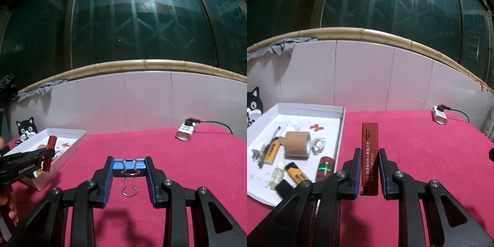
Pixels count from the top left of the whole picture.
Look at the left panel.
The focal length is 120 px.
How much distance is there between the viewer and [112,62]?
18.17 inches

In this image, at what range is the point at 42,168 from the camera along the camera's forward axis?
18.9 centimetres

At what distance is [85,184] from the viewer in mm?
69

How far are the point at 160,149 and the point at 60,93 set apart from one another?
0.47 meters

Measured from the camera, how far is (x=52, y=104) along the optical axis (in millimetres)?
486

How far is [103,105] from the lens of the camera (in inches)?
18.93

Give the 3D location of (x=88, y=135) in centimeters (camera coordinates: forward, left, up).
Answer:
(50.8, 15.6, -5.4)

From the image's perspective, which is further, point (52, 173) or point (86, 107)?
point (86, 107)

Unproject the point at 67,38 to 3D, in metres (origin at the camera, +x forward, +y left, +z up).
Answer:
(0.481, 0.319, 0.473)

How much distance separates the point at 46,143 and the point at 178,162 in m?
0.52

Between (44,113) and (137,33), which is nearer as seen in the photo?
(44,113)

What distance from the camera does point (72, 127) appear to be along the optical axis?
0.52 m

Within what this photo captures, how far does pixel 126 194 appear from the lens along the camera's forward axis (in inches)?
8.00

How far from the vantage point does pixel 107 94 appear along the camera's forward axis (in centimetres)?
46.6

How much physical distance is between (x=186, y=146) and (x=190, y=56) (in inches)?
23.61

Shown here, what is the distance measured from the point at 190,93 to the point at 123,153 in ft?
1.23

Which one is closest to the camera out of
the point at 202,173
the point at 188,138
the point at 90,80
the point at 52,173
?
the point at 202,173
